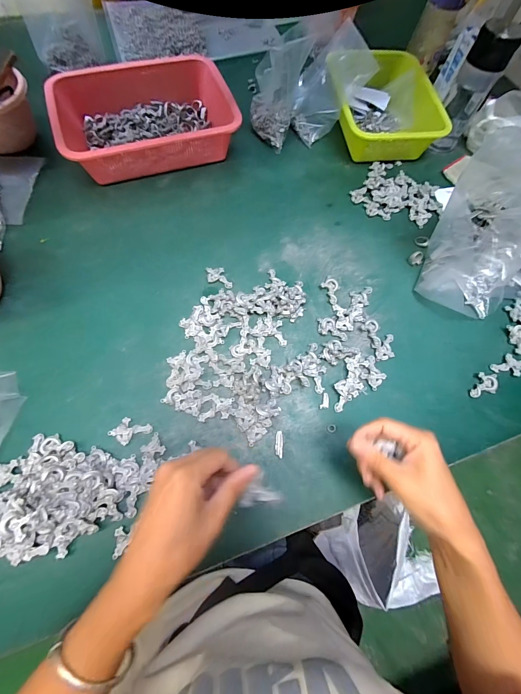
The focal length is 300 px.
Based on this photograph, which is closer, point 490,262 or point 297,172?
point 490,262

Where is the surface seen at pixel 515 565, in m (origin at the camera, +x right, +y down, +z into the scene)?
(0.917, 0.785, 1.092)

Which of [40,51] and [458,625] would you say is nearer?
[458,625]

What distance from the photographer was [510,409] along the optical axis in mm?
425

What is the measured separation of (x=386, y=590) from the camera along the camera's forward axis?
0.682m

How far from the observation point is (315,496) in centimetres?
37.3

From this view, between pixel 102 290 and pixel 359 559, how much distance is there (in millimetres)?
733

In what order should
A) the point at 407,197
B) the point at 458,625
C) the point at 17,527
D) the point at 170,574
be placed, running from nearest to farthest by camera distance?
the point at 170,574, the point at 458,625, the point at 17,527, the point at 407,197

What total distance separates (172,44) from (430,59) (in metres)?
0.595

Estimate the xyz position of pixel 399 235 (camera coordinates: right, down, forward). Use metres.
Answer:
(0.250, -0.201, 0.546)

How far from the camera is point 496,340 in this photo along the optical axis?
46.7 cm

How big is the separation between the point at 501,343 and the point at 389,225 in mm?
269

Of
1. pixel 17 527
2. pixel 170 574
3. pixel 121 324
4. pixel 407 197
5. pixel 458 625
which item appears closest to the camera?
pixel 170 574

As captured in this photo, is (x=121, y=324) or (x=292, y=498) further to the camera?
(x=121, y=324)

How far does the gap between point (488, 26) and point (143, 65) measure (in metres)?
0.602

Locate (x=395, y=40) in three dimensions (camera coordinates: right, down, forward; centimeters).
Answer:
(31.3, -71.1, 70.6)

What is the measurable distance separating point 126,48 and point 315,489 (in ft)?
3.296

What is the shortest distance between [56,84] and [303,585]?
91.0 cm

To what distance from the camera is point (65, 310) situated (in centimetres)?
45.9

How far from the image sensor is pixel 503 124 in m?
0.626

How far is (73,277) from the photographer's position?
1.575ft

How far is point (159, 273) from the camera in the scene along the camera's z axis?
1.602ft

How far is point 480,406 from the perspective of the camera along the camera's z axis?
42.6cm
